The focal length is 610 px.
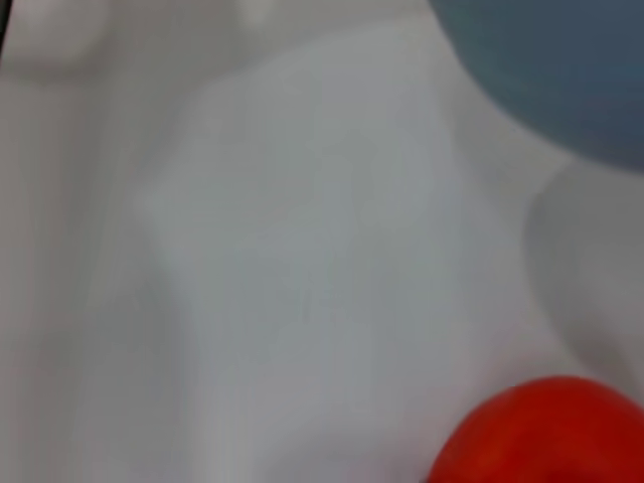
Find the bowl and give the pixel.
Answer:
[564,70]

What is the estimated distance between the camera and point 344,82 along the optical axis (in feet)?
1.060

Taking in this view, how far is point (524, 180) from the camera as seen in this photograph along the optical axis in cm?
27.8

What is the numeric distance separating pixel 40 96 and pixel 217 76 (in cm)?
9.8

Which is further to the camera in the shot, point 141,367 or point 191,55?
point 191,55

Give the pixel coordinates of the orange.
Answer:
(543,434)

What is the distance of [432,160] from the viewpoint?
290mm

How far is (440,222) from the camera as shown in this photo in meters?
0.270

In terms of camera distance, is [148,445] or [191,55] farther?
[191,55]

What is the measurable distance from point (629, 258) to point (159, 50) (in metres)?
0.266

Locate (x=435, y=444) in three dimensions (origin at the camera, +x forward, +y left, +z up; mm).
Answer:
(220, -38, -72)

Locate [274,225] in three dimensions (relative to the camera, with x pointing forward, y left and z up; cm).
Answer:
(27.7, 2.5, 0.8)

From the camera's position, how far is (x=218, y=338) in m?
0.250

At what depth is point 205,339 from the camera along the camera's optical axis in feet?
0.820

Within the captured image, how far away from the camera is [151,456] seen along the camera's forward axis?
228mm

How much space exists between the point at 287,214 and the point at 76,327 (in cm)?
10.2

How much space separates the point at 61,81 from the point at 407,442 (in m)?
0.268

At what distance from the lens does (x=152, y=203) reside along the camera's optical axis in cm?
29.0
